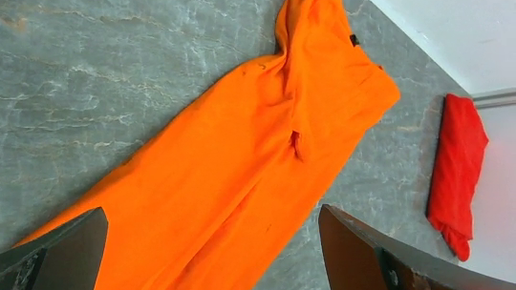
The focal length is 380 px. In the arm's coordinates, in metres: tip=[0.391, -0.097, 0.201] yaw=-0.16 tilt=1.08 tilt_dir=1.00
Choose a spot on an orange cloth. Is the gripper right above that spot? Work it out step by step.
Orange cloth: pixel (204, 206)
Spot straight below the gripper: (74, 206)
Offset right in the picture ≈ 0.125 m
Offset up in the picture ≈ -0.002 m
Picture right, in the arm's axes = (cos(yaw), sin(yaw)) = (cos(-0.16), sin(-0.16)) = (0.987, -0.159)
Picture up, in the arm's axes = (-sin(yaw), cos(yaw)) = (0.159, 0.987)
Move = offset right × picture right + offset up × picture up = 0.125 × (0.987, -0.159) + (-0.002) × (0.159, 0.987) = (0.123, -0.022) m
Goal = tip + move = (0.391, -0.097) + (0.123, -0.022) = (0.514, -0.119) m
Length of the move = √(0.123² + (-0.022)²) = 0.125 m
Lined up (within 0.02 m)? 0.125 ≥ 0.02, so no
